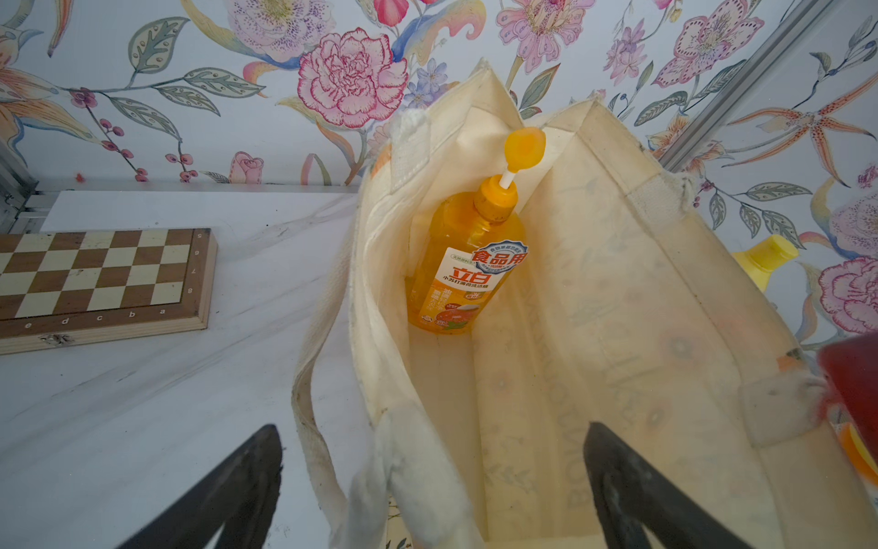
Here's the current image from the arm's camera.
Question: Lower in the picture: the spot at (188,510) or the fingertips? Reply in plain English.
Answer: The spot at (188,510) is lower in the picture.

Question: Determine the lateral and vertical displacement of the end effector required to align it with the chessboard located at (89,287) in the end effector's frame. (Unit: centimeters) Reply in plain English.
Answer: It's 36.1 cm left and 7.4 cm down.

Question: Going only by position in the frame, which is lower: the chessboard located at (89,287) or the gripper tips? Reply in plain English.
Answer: The gripper tips are lower in the frame.

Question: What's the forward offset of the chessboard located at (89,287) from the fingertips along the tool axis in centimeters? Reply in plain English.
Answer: That'd be 21.6 cm.

